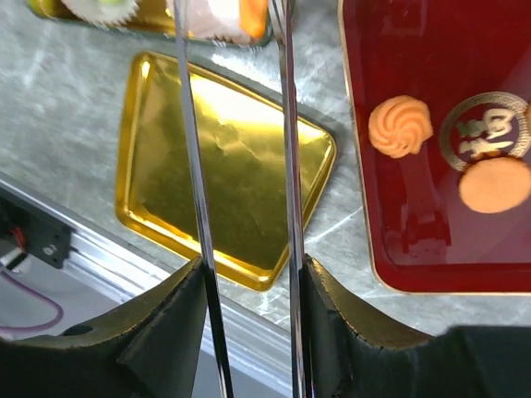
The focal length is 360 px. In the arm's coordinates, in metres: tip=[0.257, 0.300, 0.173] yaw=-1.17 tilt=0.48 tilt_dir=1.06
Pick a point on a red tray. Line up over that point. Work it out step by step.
Red tray: pixel (470, 57)
Where the gripper would land: (324, 151)
Gap right in the picture ~ 0.087 m
Gap up in the picture ~ 0.069 m
Picture right, in the arm's axes = (cos(yaw), sin(yaw)) = (cos(-1.17), sin(-1.17)) = (0.390, -0.921)
Picture up, in the arm's axes = (-sin(yaw), cos(yaw)) = (0.921, 0.390)
Move = gap right * picture right + gap up * picture up = 0.087 * (0.390, -0.921) + 0.069 * (0.921, 0.390) = (0.097, -0.053) m
Goal = tip + move = (0.257, 0.300) + (0.097, -0.053) = (0.354, 0.247) m
Distance to move = sqrt(0.097**2 + (-0.053)**2) = 0.111 m
Lined up before the move (within 0.02 m)? 0.111 >= 0.02, so no
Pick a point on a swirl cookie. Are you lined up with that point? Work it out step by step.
Swirl cookie: pixel (401, 125)
Where the gripper would land: (324, 151)
Gap right in the picture ~ 0.053 m
Gap up in the picture ~ 0.028 m
Picture right, in the arm's axes = (cos(yaw), sin(yaw)) = (cos(-1.17), sin(-1.17)) = (0.390, -0.921)
Picture up, in the arm's axes = (-sin(yaw), cos(yaw)) = (0.921, 0.390)
Move = gap right * picture right + gap up * picture up = 0.053 * (0.390, -0.921) + 0.028 * (0.921, 0.390) = (0.046, -0.038) m
Goal = tip + move = (0.257, 0.300) + (0.046, -0.038) = (0.303, 0.262) m
Distance to move = sqrt(0.046**2 + (-0.038)**2) = 0.060 m
Lined up (within 0.02 m)? 0.060 >= 0.02, so no
